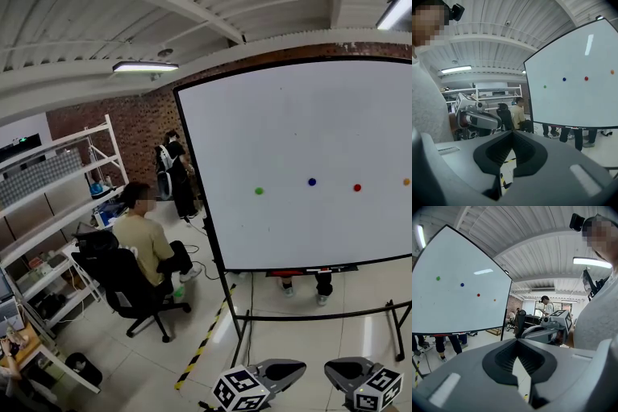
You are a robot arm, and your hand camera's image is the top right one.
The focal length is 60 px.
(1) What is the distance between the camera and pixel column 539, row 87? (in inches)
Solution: approx. 27.7in
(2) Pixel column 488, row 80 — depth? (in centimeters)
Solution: approx. 299.4cm
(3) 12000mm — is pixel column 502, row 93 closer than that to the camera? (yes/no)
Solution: yes
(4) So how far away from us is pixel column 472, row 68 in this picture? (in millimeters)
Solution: approx. 2083mm
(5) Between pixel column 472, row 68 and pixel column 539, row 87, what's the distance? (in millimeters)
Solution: approx. 2861mm
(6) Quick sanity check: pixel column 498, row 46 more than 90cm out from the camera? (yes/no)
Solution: yes
